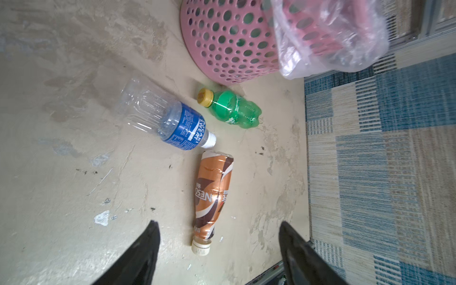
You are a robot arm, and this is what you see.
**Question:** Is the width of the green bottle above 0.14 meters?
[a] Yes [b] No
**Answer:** b

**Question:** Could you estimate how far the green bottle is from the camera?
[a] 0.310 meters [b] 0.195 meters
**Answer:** a

